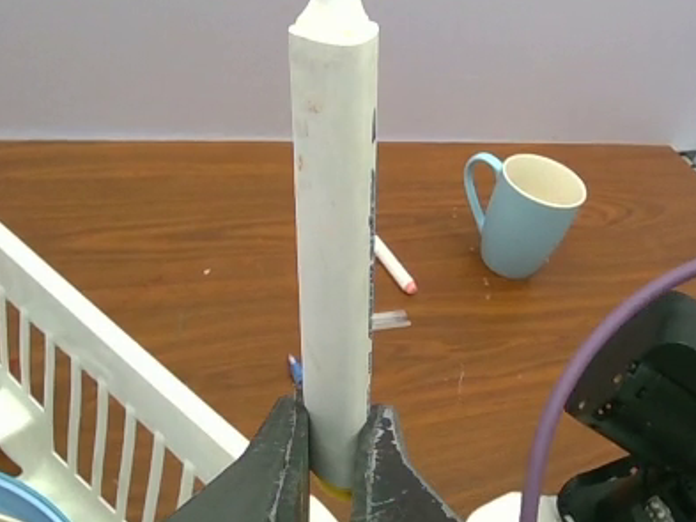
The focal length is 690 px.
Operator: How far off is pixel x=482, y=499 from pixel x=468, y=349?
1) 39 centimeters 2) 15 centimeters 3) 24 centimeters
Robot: 2)
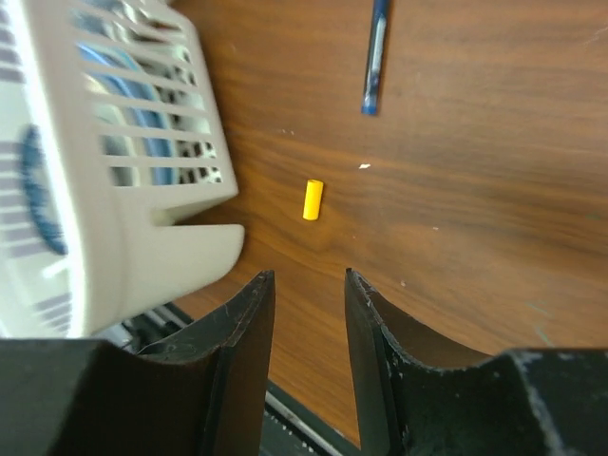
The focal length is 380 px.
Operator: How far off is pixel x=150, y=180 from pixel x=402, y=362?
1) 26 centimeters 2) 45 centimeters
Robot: 1)
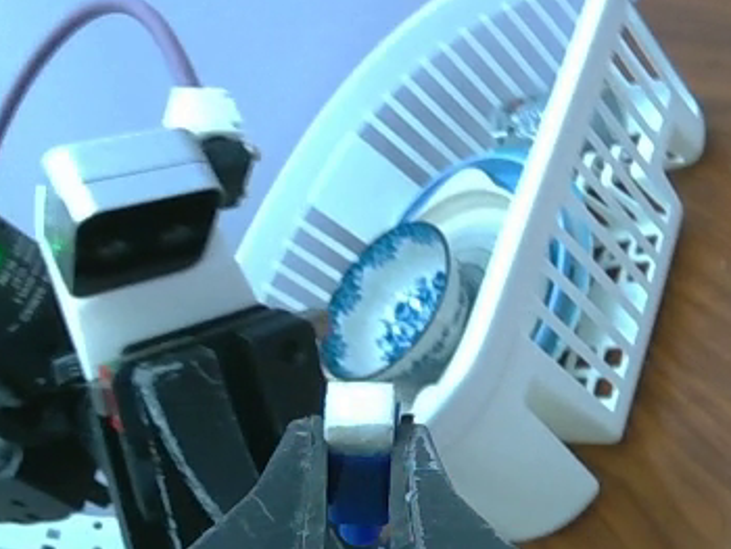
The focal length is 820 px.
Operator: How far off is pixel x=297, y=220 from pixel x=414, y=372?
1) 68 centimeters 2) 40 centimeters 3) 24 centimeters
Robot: 3)
